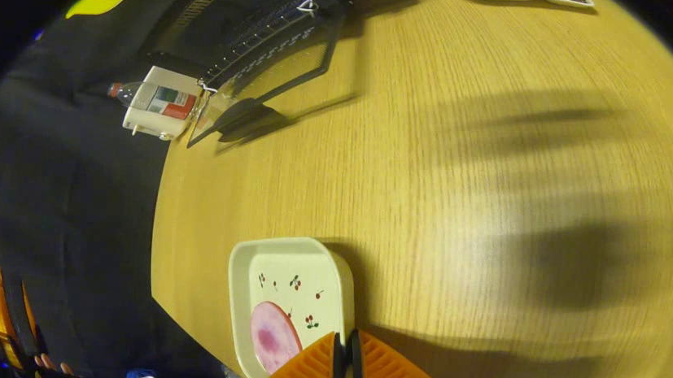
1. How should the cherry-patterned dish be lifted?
Grip it firmly by the rim and keep it level so that the pink item inside doesn't slide out.
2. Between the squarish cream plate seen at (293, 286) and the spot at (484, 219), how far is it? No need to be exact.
0.14 meters
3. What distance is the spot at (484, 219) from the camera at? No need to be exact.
0.12 meters
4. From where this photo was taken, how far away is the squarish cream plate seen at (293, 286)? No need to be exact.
0.18 meters
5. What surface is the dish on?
A light wood-grain tabletop
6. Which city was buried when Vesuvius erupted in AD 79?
Pompeii was buried by the eruption, along with nearby towns such as Herculaneum.
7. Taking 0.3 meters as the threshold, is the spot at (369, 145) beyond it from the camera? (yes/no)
no
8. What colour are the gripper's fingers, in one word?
Orange
